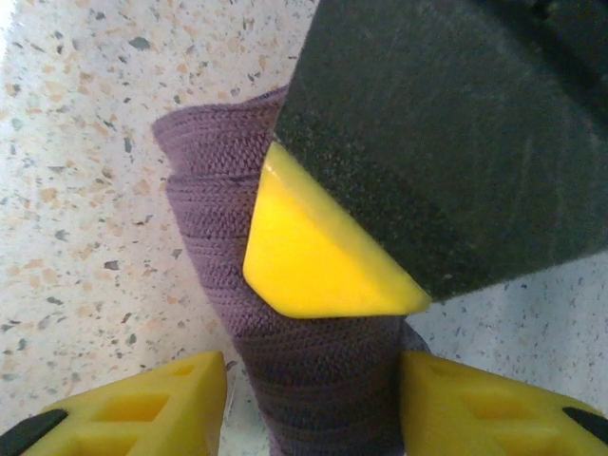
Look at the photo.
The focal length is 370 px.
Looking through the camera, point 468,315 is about 16 cm away.
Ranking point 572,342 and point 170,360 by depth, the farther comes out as point 572,342.
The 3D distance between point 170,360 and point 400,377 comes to 6 cm.
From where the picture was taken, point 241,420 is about 12 cm away.
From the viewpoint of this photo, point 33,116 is 9 cm away.
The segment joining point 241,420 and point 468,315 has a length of 10 cm.
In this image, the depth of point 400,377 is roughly 9 cm.
